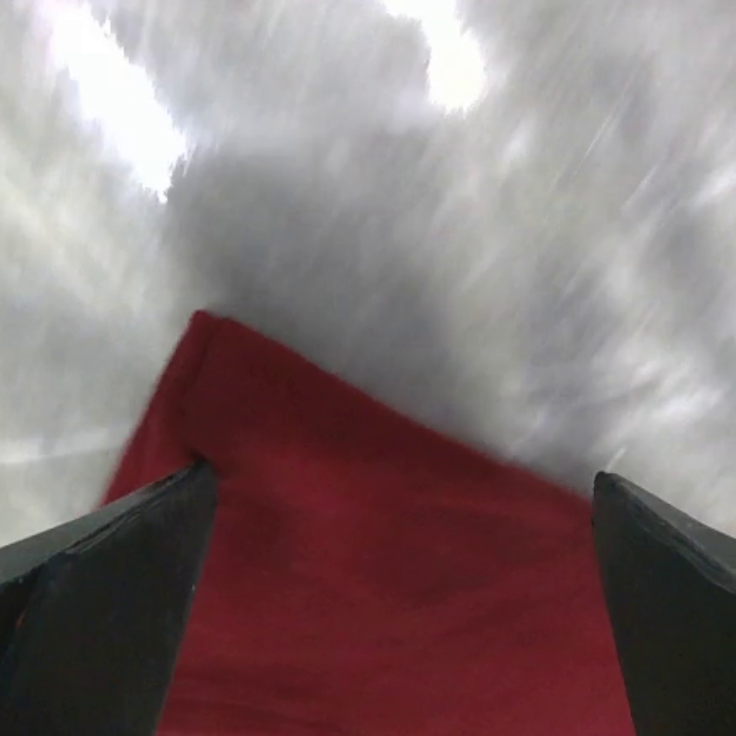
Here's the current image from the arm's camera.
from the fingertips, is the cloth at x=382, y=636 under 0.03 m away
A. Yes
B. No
B
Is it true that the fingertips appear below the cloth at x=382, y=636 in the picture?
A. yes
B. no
B
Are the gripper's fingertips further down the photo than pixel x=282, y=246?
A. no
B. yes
B
